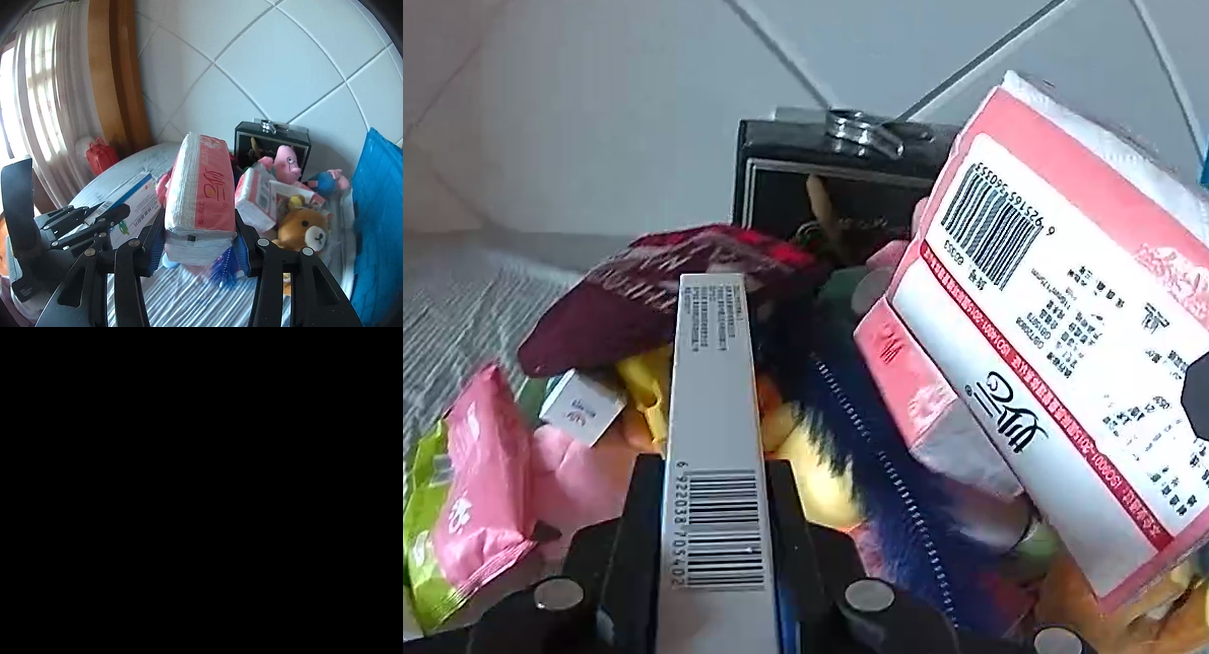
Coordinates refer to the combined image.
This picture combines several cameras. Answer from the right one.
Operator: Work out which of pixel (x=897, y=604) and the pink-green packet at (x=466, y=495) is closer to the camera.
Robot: Pretty sure it's pixel (x=897, y=604).
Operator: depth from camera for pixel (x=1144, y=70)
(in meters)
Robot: Looks like 0.681 meters.
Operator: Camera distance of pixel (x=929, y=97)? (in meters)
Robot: Depth: 0.688 meters.
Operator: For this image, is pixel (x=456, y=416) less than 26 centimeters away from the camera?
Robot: no
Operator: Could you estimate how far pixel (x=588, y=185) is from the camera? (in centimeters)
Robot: Looks like 70.2 centimeters.
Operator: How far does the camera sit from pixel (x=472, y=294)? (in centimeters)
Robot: About 58.9 centimeters from the camera.
